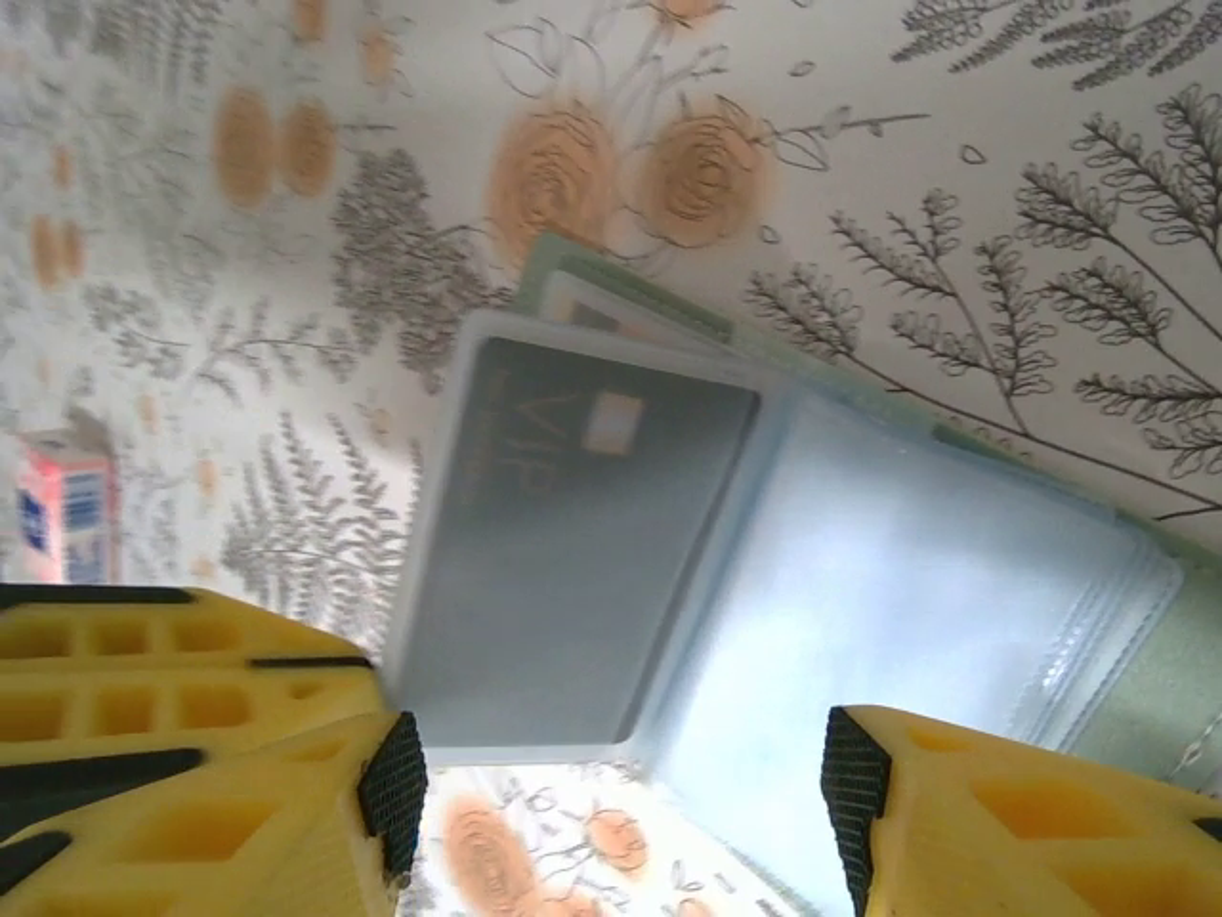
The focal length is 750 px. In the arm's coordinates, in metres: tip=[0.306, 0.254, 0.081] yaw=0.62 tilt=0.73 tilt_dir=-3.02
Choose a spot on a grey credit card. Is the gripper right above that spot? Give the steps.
Grey credit card: at (575, 537)
Going straight down, the gripper lands at: (830, 610)
Offset right in the image ~ -0.035 m
Offset up in the image ~ 0.016 m
Image right, in the arm's axes = (cos(yaw), sin(yaw)) = (cos(0.62), sin(0.62)) = (0.814, 0.581)
Image up, in the arm's axes = (-sin(yaw), cos(yaw)) = (-0.581, 0.814)
Move = offset right * image right + offset up * image up = -0.035 * (0.814, 0.581) + 0.016 * (-0.581, 0.814) = (-0.038, -0.007) m
Goal = tip + move = (0.306, 0.254) + (-0.038, -0.007) = (0.268, 0.247) m
Distance to move = sqrt((-0.038)**2 + (-0.007)**2) = 0.039 m
Lined up (within 0.02 m)? 0.039 >= 0.02, so no
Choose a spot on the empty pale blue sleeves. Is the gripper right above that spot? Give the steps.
Empty pale blue sleeves: at (917, 595)
Going straight down, the gripper lands at: (830, 610)
Offset right in the image ~ 0.016 m
Offset up in the image ~ 0.005 m
Image right, in the arm's axes = (cos(yaw), sin(yaw)) = (cos(0.62), sin(0.62)) = (0.814, 0.581)
Image up, in the arm's axes = (-sin(yaw), cos(yaw)) = (-0.581, 0.814)
Move = offset right * image right + offset up * image up = 0.016 * (0.814, 0.581) + 0.005 * (-0.581, 0.814) = (0.010, 0.013) m
Goal = tip + move = (0.306, 0.254) + (0.010, 0.013) = (0.316, 0.267) m
Distance to move = sqrt(0.010**2 + 0.013**2) = 0.016 m
Lined up (within 0.02 m)? 0.016 < 0.02, so yes
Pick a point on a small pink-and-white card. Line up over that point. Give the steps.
Small pink-and-white card: at (67, 505)
Going straight down, the gripper lands at: (830, 610)
Offset right in the image ~ -0.369 m
Offset up in the image ~ -0.012 m, ignoring height (the point only appears above the landing spot because of the viewpoint)
Image right, in the arm's axes = (cos(yaw), sin(yaw)) = (cos(0.62), sin(0.62)) = (0.814, 0.581)
Image up, in the arm's axes = (-sin(yaw), cos(yaw)) = (-0.581, 0.814)
Move = offset right * image right + offset up * image up = -0.369 * (0.814, 0.581) + (-0.012) * (-0.581, 0.814) = (-0.293, -0.224) m
Goal = tip + move = (0.306, 0.254) + (-0.293, -0.224) = (0.013, 0.030) m
Distance to move = sqrt((-0.293)**2 + (-0.224)**2) = 0.369 m
Lined up before moving (within 0.02 m)? 0.369 >= 0.02, so no
